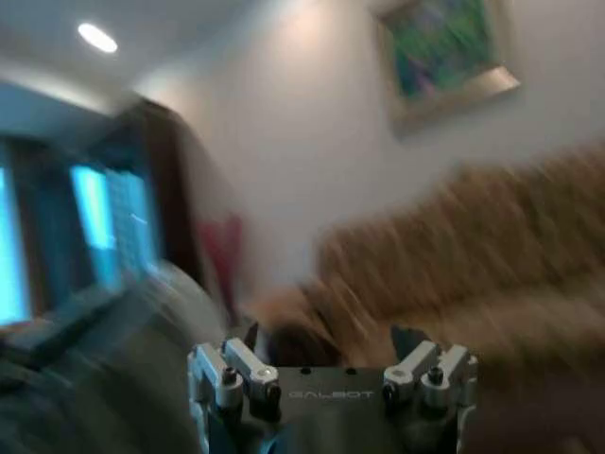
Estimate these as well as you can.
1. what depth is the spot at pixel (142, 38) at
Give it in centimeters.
~246.7 centimeters.
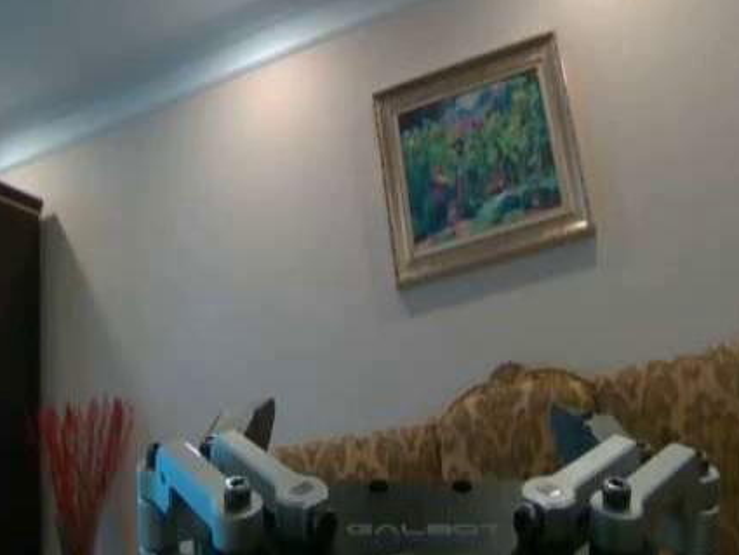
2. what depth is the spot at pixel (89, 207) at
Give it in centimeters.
~284.1 centimeters.
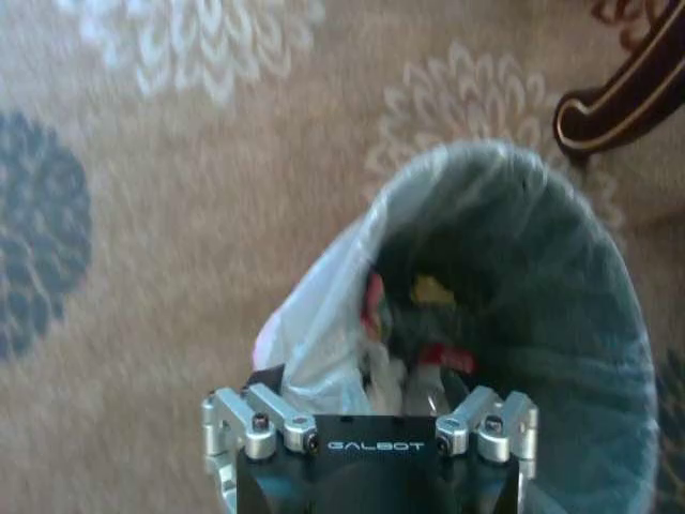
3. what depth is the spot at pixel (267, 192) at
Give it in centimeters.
~57.0 centimeters.
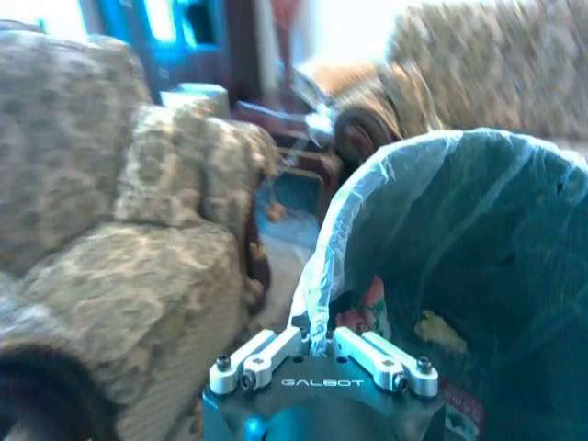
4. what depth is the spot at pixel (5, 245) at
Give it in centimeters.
~99.3 centimeters.
